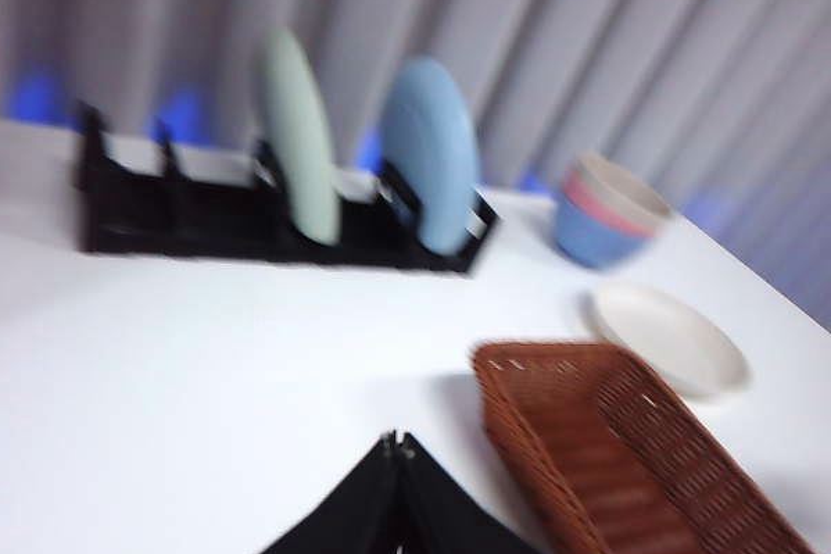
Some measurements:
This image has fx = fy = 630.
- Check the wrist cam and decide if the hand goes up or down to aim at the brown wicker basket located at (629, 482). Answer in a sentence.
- Pointing the TCP at the brown wicker basket means moving it in the image down.
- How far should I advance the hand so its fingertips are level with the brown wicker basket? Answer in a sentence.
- Only counting the approach direction, the brown wicker basket is forward of the fingertip plane by 0.322 metres.
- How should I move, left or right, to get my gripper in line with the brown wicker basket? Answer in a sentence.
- Relative to the gripper, the brown wicker basket is on the right.
